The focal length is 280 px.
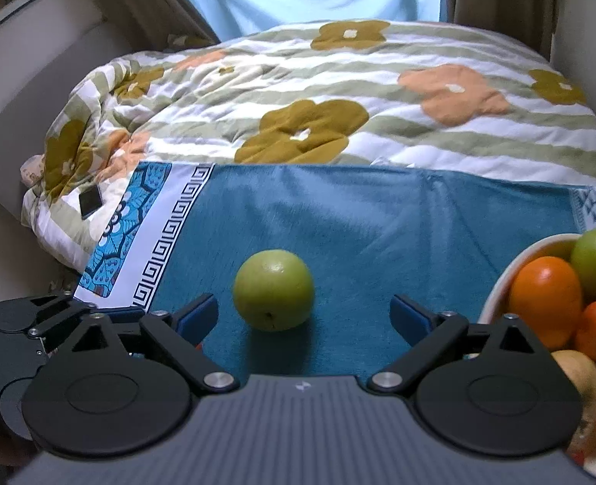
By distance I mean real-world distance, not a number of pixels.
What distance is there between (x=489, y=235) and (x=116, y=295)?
35.0 centimetres

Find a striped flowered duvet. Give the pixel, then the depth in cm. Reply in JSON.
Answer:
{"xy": [317, 108], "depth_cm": 60.7}

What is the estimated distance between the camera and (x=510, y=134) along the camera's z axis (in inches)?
18.18

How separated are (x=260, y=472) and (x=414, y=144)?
584 millimetres

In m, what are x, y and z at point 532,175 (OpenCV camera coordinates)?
(0.444, -0.120, 0.397)

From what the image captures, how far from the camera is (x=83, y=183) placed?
0.724 metres

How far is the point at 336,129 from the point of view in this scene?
0.568 metres

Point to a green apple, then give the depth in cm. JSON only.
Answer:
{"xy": [273, 289], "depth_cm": 17.0}

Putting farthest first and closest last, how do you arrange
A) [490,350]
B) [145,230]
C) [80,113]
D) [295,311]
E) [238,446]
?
[80,113] → [145,230] → [295,311] → [490,350] → [238,446]

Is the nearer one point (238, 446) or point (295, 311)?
point (238, 446)

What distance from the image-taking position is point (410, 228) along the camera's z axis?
216 mm

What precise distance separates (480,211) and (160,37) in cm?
176.7

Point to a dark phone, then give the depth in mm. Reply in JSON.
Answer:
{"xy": [91, 202], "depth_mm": 671}

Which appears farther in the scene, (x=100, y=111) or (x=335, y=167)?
(x=100, y=111)

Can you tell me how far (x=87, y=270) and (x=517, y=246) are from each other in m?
0.439

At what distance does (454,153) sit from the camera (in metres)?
0.483

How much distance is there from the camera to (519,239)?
0.603 feet

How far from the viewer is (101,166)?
0.748 metres

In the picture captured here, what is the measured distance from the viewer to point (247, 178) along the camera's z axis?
0.937 ft

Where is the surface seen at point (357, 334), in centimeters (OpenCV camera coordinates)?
(4.1, 6.3, 18.6)

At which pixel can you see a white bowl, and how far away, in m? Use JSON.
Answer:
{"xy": [502, 285], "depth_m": 0.142}
